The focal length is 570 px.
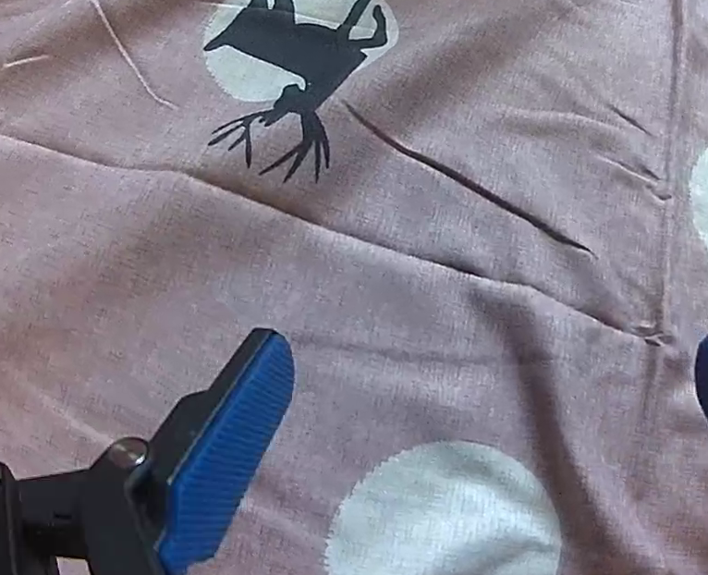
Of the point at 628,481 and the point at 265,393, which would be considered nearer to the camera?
the point at 265,393

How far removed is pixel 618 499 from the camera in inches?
6.02

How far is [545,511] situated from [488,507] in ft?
0.057

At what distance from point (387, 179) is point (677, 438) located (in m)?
0.128

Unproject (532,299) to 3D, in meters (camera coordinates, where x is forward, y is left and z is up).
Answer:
(0.169, -0.055, -0.005)

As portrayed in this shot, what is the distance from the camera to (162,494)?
0.080 meters

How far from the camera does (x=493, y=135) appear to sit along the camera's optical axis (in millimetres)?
187

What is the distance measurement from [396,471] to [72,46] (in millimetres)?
172

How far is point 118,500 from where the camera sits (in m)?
0.076

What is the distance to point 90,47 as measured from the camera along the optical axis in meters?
0.172

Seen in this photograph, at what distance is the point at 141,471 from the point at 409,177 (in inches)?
4.97

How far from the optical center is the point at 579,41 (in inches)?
8.17

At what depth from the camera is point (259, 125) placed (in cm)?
17.1

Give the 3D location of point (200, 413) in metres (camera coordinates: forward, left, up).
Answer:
(0.097, 0.028, -0.023)

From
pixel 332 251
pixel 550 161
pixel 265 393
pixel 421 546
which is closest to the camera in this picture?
pixel 265 393

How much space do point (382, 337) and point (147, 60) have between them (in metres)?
0.120

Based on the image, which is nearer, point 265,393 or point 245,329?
point 265,393

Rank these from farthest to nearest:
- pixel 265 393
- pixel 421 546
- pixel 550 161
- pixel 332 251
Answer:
pixel 550 161
pixel 332 251
pixel 421 546
pixel 265 393

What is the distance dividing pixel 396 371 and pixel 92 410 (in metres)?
0.088

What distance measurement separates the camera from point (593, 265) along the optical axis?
6.94 inches

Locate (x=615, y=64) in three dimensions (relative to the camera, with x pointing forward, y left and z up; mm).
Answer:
(206, -108, 93)

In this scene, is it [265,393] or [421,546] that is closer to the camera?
[265,393]

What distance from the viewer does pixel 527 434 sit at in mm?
158
